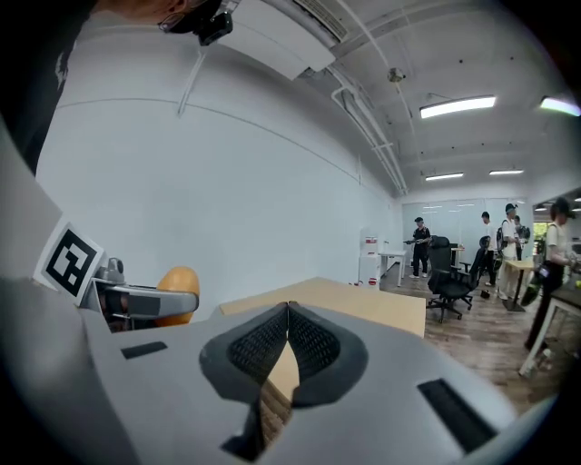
the table near (363,305) to the food near (179,283) depth separation (inches): 23.3
deeper of the spot at (360,238) and the spot at (340,215): spot at (360,238)
camera-to-spot at (386,153) distance (inches): 80.0
camera-to-spot at (200,178) distance (inches): 26.5
depth to the spot at (311,143) (inches): 51.2
depth of the spot at (294,117) (inches): 45.1
